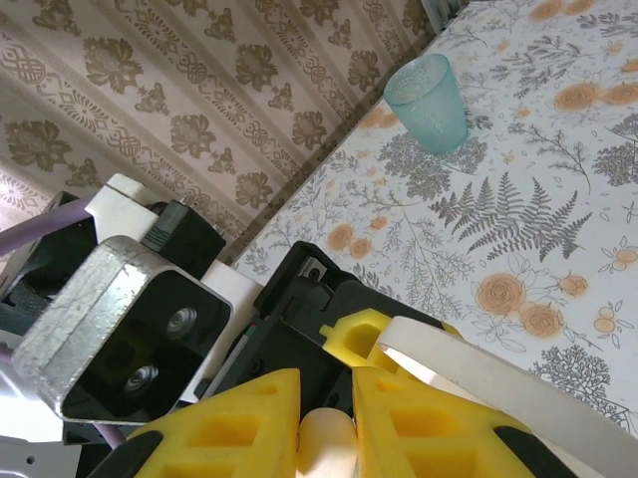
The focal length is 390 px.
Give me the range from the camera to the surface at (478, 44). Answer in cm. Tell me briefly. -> From the lens, the surface at (478, 44) is about 55.6 centimetres away.
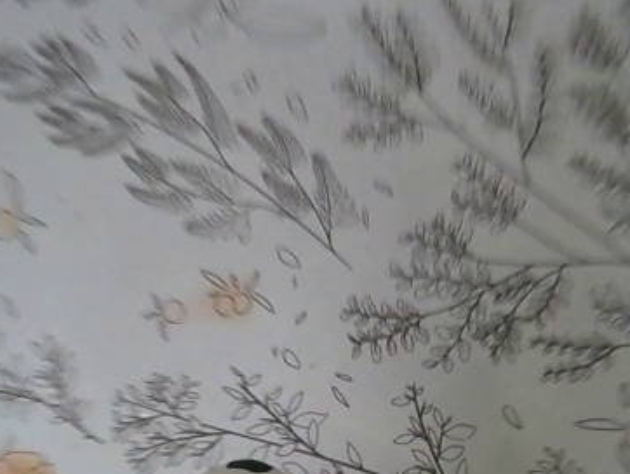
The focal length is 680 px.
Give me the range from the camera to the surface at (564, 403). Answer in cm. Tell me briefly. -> From the lens, the surface at (564, 403) is about 14.8 centimetres away.
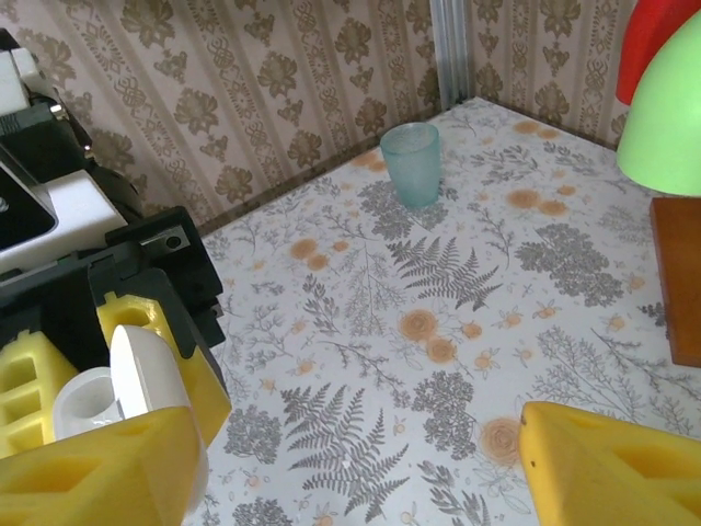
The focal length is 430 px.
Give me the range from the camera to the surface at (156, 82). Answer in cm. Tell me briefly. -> From the lens, the surface at (156, 82) is about 61.0 centimetres away.
